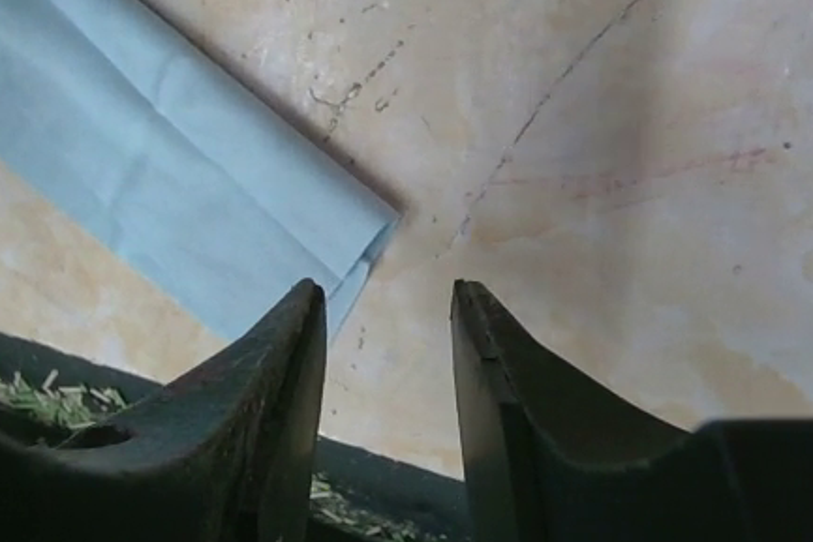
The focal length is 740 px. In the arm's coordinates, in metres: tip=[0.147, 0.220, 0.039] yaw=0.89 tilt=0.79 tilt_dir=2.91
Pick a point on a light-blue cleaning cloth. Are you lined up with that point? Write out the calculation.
Light-blue cleaning cloth: pixel (117, 120)
Spot straight below the gripper: (444, 257)
Offset right in the picture ≈ -0.097 m
Offset up in the picture ≈ 0.029 m
Picture right, in the arm's axes = (cos(yaw), sin(yaw)) = (cos(0.89), sin(0.89)) = (0.629, 0.777)
Picture up, in the arm's axes = (-sin(yaw), cos(yaw)) = (-0.777, 0.629)
Move = offset right · picture right + offset up · picture up = -0.097 · (0.629, 0.777) + 0.029 · (-0.777, 0.629) = (-0.084, -0.057) m
Goal = tip + move = (0.147, 0.220) + (-0.084, -0.057) = (0.063, 0.163) m
Distance to move = √((-0.084)² + (-0.057)²) = 0.102 m
Lined up (within 0.02 m)? 0.102 ≥ 0.02, so no
